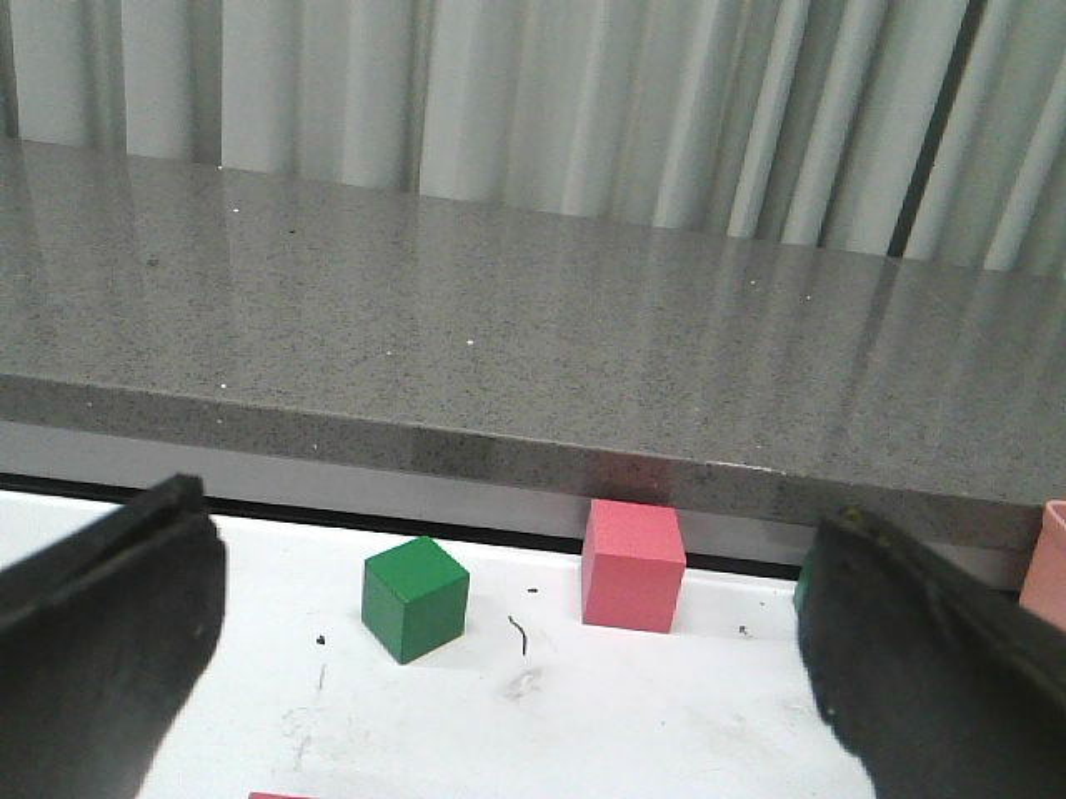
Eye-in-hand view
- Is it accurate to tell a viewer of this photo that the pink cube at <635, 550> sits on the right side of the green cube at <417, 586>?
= yes
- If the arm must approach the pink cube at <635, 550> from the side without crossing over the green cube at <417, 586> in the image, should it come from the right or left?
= right
